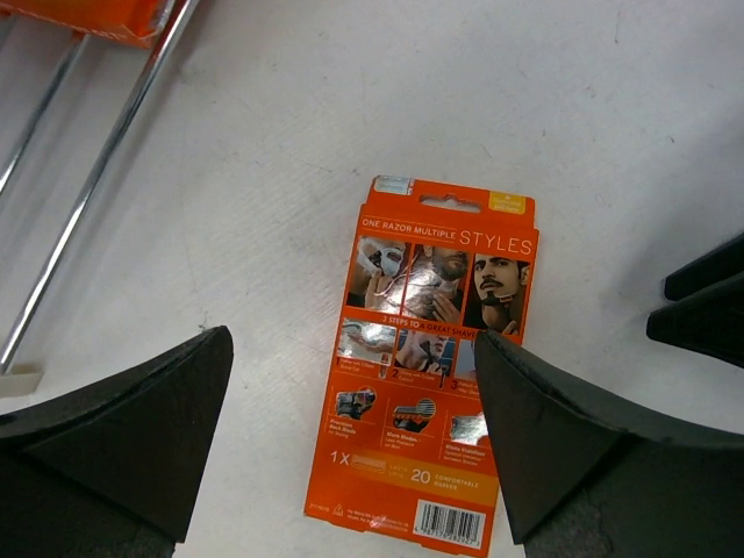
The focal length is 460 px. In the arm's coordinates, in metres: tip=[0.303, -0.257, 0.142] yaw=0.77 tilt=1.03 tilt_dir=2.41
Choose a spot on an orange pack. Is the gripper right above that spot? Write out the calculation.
Orange pack: at (403, 470)
Where the gripper would land: (384, 341)
Gap right in the image ≈ 0.010 m
Gap up in the image ≈ -0.067 m
Image right, in the arm's axes = (cos(yaw), sin(yaw)) = (cos(0.77), sin(0.77)) = (0.718, 0.696)
Image up, in the arm's axes = (-sin(yaw), cos(yaw)) = (-0.696, 0.718)
Move = gap right · image right + gap up · image up = 0.010 · (0.718, 0.696) + (-0.067) · (-0.696, 0.718) = (0.054, -0.041) m
Target = tip + move = (0.303, -0.257) + (0.054, -0.041) = (0.357, -0.298) m
Distance to move = √(0.054² + (-0.041)²) = 0.068 m
Lined up (within 0.02 m)? 0.068 ≥ 0.02, so no
